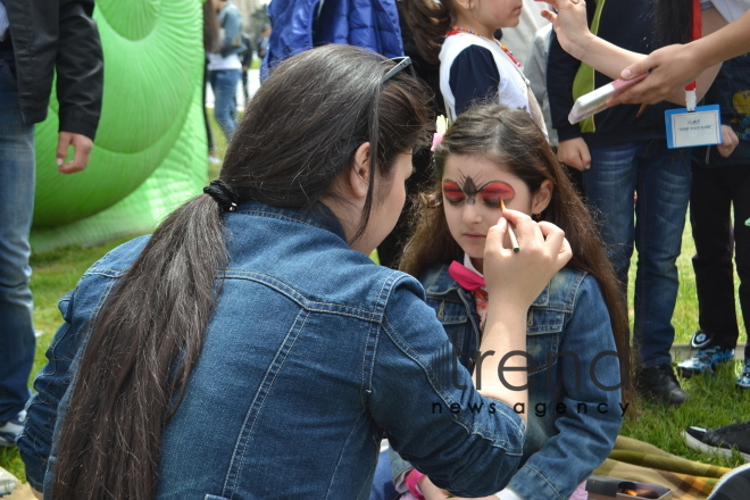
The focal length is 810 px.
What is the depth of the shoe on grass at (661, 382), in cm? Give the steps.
Edges: (637, 389), (683, 389)
Actual span ≈ 16.3 cm
Span in pixels = 683 - 637 = 46 px
Distance from the camera = focal length * actual span / span in pixels = 810 * 16.3 / 46 = 287.0 cm
